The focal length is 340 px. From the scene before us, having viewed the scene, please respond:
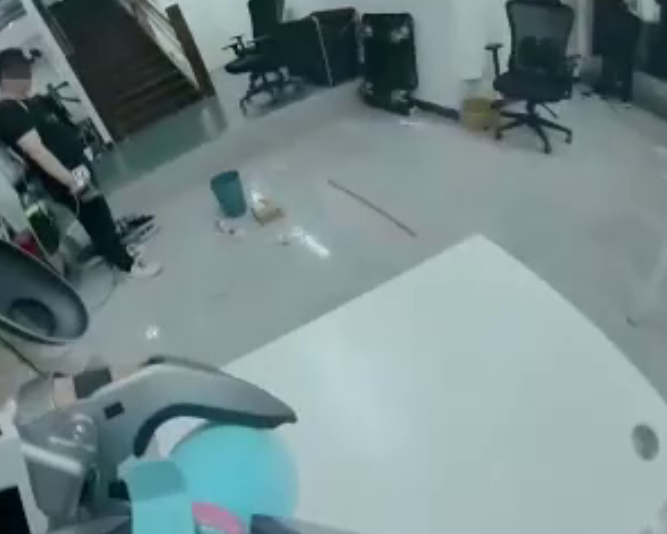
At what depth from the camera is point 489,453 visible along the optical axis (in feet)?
1.60

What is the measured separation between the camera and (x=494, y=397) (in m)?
0.56

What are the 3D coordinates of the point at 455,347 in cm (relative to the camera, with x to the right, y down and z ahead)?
(22.4, 13.5, 63.1)

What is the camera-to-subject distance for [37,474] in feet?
0.25

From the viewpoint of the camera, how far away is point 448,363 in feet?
2.00

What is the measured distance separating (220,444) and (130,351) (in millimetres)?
2197

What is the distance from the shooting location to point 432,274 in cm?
76.7

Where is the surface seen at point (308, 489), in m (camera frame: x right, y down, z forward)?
(-0.017, 0.331, 0.451)

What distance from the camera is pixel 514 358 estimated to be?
60.7 centimetres

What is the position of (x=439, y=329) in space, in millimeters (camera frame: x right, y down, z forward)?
(202, 109, 663)

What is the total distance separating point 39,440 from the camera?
0.277 feet

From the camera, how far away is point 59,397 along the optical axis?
0.12 m

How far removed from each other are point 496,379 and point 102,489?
0.61m

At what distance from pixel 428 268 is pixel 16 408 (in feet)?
2.52

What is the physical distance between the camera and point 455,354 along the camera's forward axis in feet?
2.04
